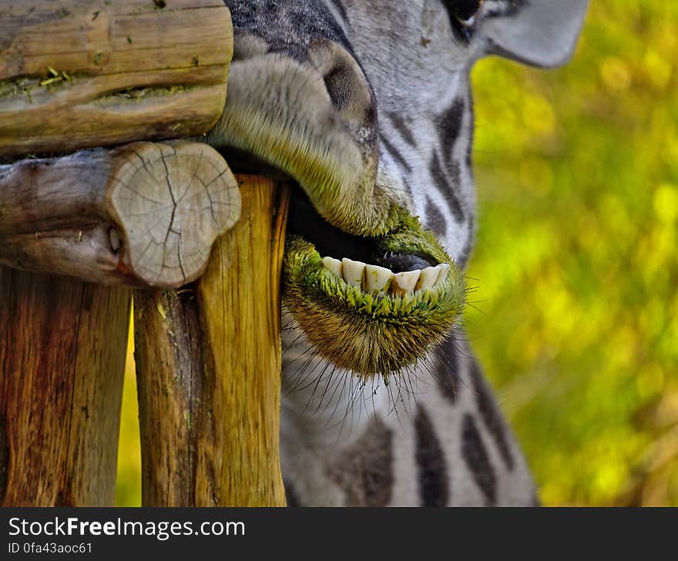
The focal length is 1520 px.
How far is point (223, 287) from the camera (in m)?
0.935
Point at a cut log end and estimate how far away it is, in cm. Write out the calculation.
Position in the image: (170, 209)
Edges: (149, 284), (189, 142)
Size in pixels = sqrt((189 - 149)^2 + (284 - 142)^2) = 148 px
Real size: about 8.4 cm
Depth = focal length * real size / size in pixels = 1520 * 8.4 / 148 = 86.3 cm
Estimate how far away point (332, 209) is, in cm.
93.0
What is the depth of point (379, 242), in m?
0.975
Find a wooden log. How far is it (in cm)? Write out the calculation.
Position in the image: (217, 367)
Edges: (194, 504), (250, 176)
Size in pixels = sqrt((250 - 194)^2 + (504 - 176)^2) = 333 px
Real size: about 20.6 cm
Depth = focal length * real size / size in pixels = 1520 * 20.6 / 333 = 94.0 cm
